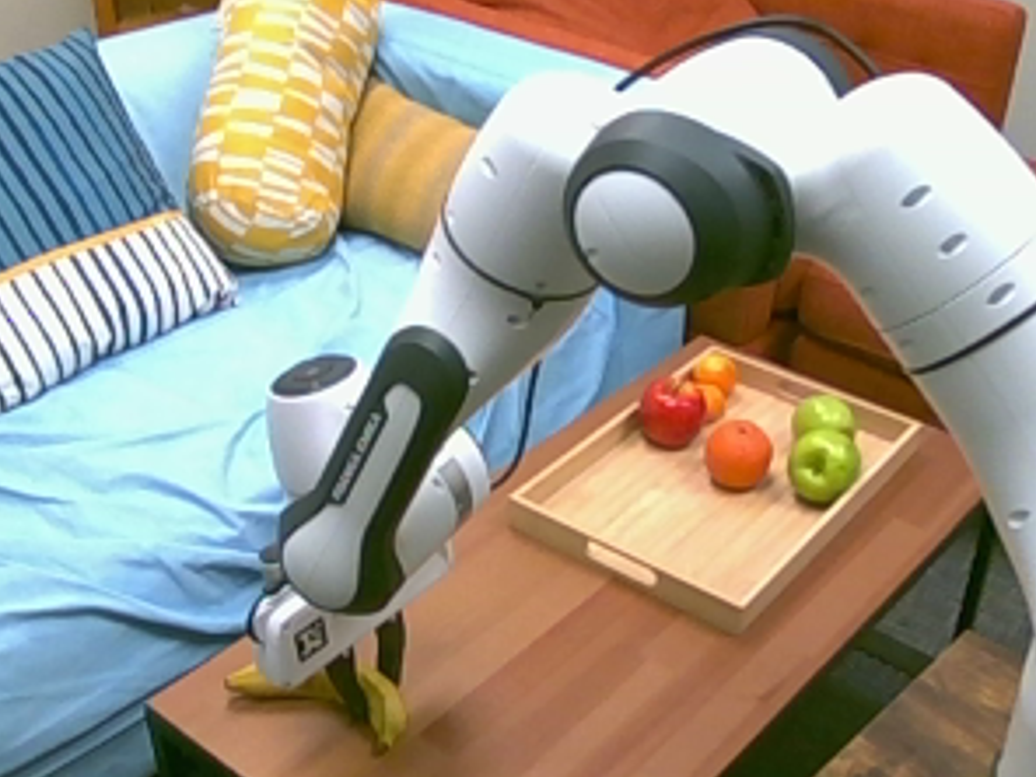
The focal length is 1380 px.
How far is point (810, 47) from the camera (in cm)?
78.5
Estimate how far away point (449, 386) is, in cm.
86.4
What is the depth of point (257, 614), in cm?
108.9
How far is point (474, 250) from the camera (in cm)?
84.4
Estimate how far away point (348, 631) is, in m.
1.15
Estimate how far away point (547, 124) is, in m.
0.79
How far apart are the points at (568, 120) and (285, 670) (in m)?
0.54
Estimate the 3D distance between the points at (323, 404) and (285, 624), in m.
0.19
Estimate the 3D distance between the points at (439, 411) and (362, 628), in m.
0.35
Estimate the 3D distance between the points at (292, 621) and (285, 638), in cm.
1.5
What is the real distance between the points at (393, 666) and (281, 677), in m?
0.14
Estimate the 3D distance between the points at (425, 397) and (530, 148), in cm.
17.4
